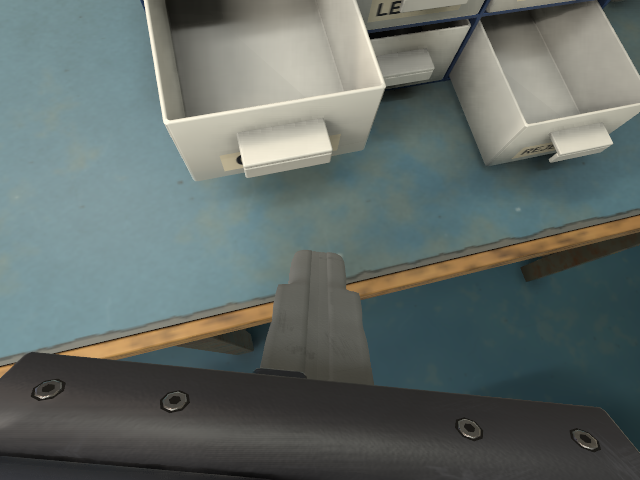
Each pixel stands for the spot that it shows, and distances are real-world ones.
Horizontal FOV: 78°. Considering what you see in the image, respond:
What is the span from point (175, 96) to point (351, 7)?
94 mm

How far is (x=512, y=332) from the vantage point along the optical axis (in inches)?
41.85

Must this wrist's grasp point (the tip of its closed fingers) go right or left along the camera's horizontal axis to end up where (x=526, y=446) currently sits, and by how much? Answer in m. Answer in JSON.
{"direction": "right", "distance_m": 0.036}

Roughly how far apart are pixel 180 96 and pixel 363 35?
102 mm

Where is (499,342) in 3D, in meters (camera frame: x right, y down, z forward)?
(0.477, 0.272, 1.053)

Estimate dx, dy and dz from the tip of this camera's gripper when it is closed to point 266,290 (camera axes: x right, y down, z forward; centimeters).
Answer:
(-3.4, 2.0, 9.6)

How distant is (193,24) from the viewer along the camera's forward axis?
0.770ft

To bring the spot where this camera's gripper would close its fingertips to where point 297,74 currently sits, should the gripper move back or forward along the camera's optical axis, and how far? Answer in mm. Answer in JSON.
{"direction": "forward", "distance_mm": 66}

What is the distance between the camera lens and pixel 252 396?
0.069 m

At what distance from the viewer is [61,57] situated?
29.9 cm

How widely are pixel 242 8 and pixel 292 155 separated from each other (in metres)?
0.129

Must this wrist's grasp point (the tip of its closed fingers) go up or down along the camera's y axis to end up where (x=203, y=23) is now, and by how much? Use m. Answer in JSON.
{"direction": "up", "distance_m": 0.142}

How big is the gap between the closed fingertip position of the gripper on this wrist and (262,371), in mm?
78

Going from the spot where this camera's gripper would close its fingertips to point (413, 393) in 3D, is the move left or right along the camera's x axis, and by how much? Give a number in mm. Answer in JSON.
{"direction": "right", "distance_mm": 19}

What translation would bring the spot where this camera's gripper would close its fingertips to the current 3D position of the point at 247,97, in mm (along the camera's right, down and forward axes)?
(-39, -94, 59)

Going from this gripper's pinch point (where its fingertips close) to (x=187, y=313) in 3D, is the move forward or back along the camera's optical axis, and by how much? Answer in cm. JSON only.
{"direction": "forward", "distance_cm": 8.8}

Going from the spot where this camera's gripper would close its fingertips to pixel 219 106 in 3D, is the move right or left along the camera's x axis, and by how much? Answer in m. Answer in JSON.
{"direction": "left", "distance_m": 0.054}

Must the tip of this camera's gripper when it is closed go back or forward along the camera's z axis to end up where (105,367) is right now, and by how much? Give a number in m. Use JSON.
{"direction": "back", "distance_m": 0.092}

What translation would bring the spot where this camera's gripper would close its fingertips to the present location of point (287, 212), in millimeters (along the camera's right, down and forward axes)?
(-21, -33, 113)

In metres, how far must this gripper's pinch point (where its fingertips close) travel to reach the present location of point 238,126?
0.071
